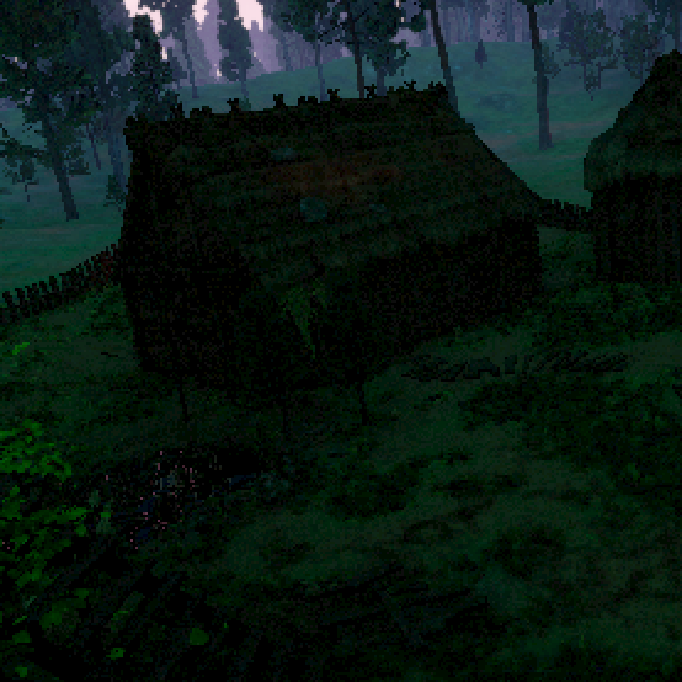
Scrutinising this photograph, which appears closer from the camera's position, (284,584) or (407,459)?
(284,584)

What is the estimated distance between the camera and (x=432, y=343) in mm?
25134

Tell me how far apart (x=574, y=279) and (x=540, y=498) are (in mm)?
17054

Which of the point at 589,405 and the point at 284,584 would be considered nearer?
the point at 284,584

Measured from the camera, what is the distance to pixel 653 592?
8.76 meters

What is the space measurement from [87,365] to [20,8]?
1924 inches

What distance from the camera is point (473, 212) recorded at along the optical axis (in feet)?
86.9

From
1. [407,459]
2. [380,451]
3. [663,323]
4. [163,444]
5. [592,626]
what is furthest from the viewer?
[163,444]

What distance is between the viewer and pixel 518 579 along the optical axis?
9572 millimetres

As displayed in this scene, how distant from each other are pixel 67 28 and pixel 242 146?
5518 cm

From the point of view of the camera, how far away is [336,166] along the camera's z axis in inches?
1000

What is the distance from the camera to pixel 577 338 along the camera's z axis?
21.1 meters

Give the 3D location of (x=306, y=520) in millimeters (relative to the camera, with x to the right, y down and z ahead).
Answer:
(-564, 3123, 13332)

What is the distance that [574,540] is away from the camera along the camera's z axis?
10253 mm

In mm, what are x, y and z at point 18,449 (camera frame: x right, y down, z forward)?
(-2160, 757, 5433)

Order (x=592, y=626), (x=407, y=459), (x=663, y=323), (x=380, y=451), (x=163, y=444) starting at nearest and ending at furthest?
1. (x=592, y=626)
2. (x=407, y=459)
3. (x=380, y=451)
4. (x=663, y=323)
5. (x=163, y=444)

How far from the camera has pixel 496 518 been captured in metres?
11.3

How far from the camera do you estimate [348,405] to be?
21.0 metres

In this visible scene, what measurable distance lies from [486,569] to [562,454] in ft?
12.7

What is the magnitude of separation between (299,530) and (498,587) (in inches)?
174

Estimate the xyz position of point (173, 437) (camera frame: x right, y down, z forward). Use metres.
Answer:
(-4.42, 2.66, 21.25)

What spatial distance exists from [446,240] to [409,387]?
22.8 feet
